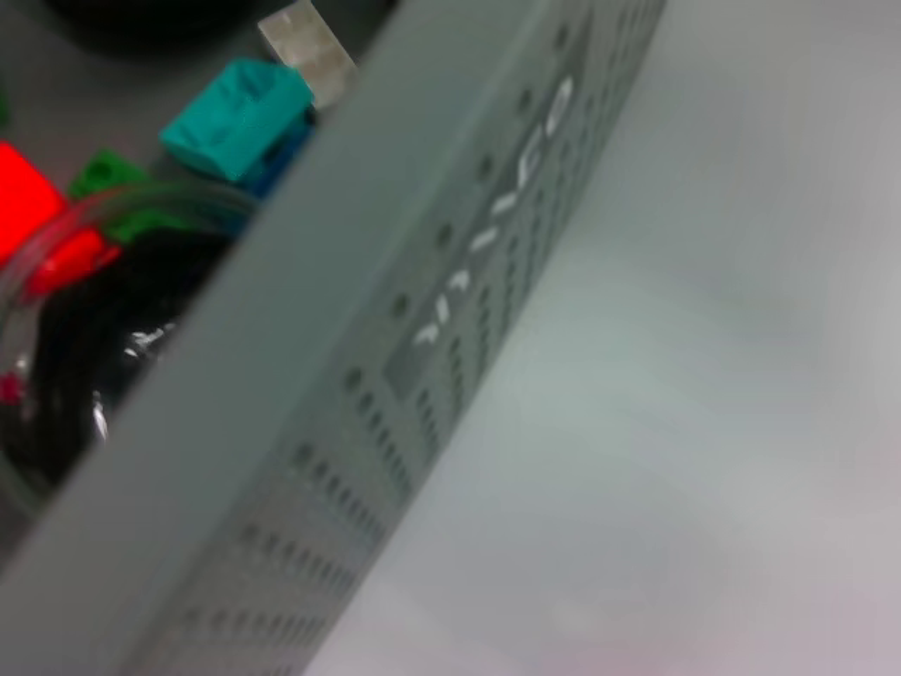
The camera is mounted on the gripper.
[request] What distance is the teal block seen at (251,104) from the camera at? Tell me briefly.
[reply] About 9 in.
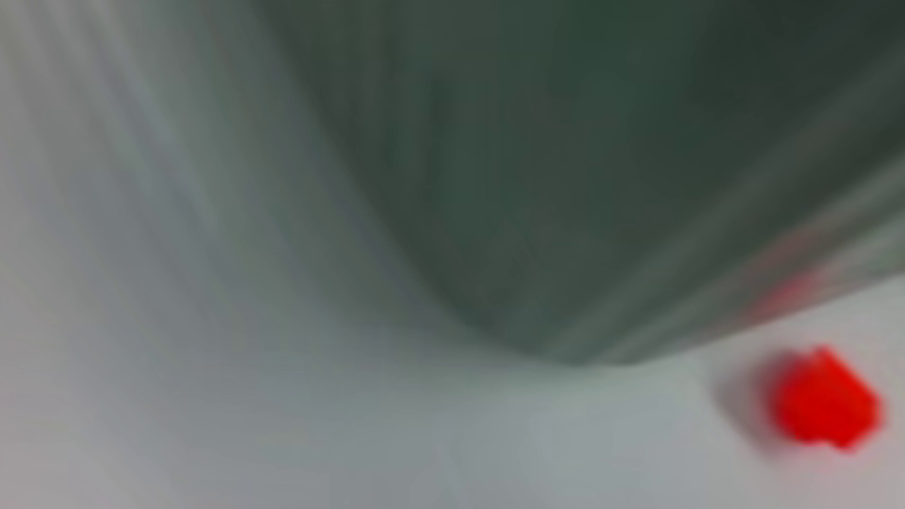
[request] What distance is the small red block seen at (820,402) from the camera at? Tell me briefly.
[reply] About 8 in.
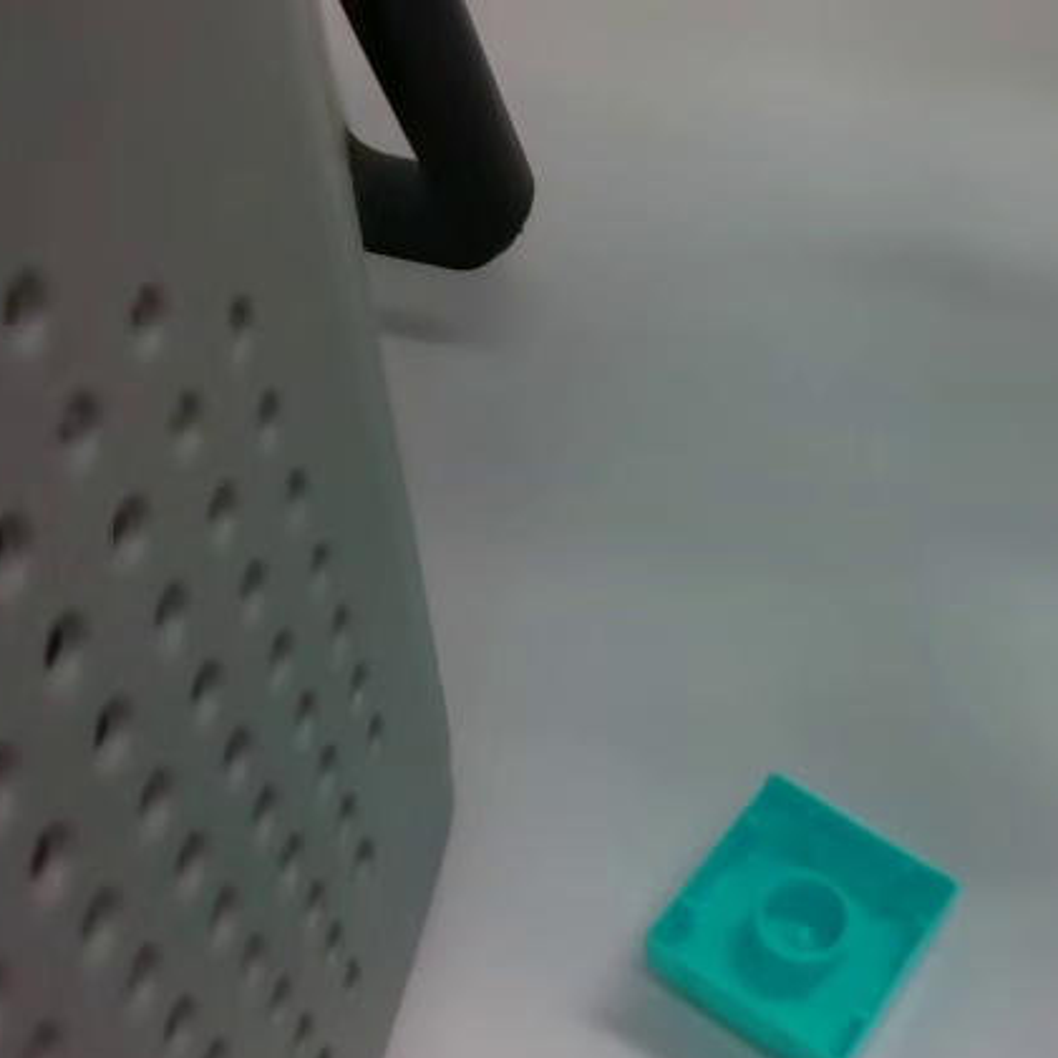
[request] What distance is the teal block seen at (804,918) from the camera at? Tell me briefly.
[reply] About 8 in.
